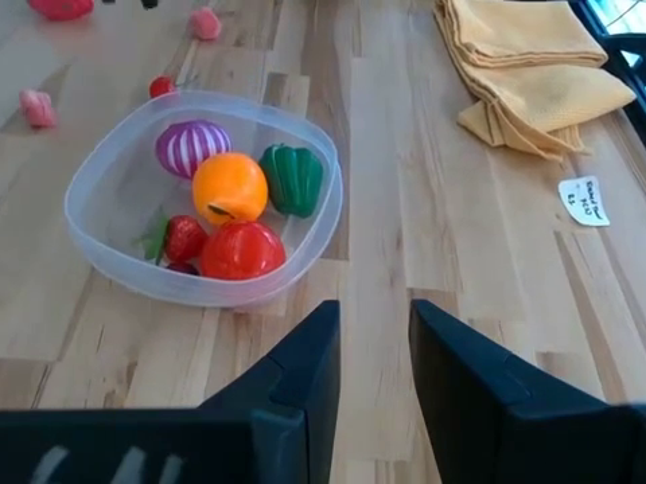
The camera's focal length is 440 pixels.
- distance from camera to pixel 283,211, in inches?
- 13.3in
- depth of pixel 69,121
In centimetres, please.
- 38.4cm
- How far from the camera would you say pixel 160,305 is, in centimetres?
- 29.6cm
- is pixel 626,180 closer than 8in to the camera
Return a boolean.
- false
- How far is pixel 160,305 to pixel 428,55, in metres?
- 0.410m
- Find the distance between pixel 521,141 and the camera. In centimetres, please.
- 41.2cm
